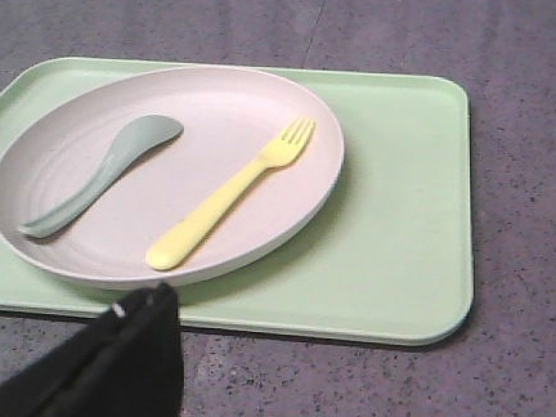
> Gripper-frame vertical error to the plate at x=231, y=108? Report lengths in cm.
Down by 7.2 cm
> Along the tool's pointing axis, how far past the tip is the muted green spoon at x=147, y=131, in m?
0.342 m
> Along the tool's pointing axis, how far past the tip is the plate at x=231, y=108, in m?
0.387 m
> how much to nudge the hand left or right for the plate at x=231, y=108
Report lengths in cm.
Left by 11.3 cm
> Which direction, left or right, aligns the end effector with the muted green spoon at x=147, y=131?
Left
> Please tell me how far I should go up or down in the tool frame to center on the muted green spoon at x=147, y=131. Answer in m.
Down by 0.076 m
